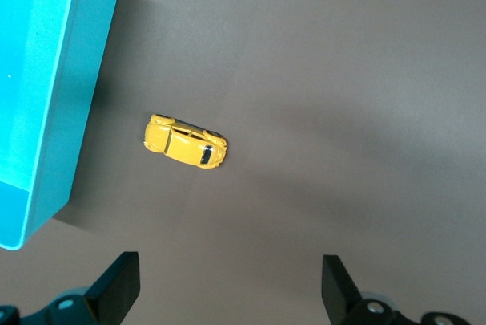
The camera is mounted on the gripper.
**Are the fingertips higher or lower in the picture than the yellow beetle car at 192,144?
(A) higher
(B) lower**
(B)

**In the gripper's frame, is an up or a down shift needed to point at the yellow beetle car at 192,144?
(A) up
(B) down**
(A)

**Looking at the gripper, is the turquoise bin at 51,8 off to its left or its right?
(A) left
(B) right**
(A)

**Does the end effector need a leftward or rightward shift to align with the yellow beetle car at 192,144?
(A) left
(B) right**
(A)

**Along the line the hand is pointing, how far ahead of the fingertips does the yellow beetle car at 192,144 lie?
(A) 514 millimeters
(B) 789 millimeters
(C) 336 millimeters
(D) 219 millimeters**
(D)

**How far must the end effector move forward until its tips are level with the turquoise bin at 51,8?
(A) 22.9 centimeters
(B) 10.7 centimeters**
(A)

